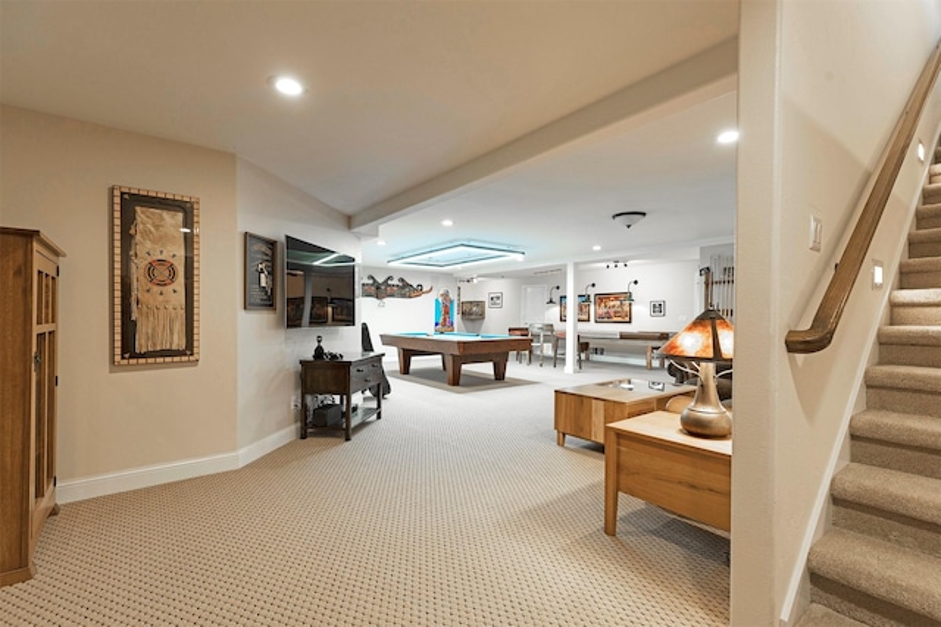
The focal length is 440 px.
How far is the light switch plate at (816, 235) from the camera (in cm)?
152.8
